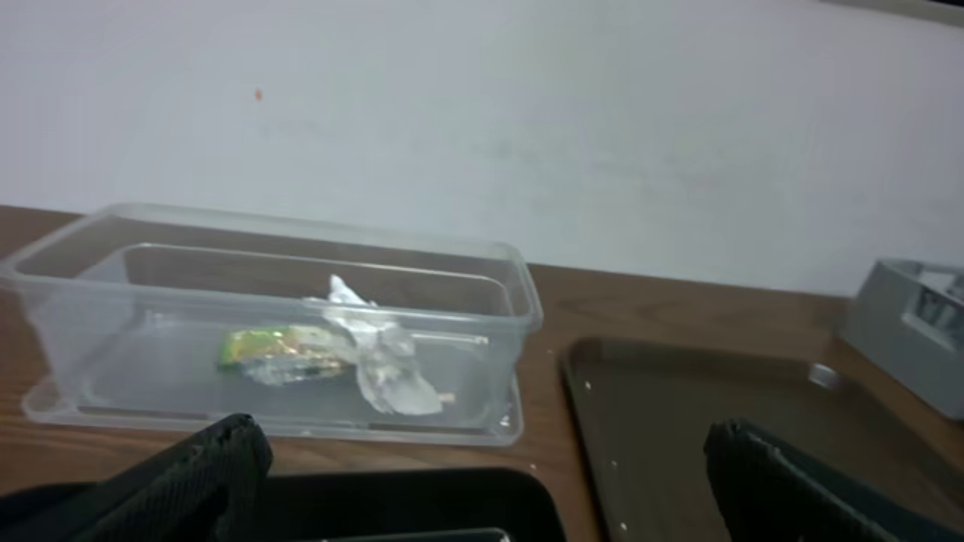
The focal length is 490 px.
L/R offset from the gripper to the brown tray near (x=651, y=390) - 15 cm right
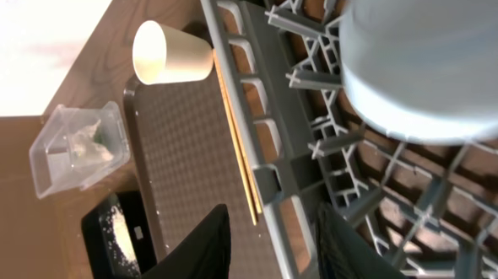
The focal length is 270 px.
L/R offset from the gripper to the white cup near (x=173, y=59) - 11 cm left
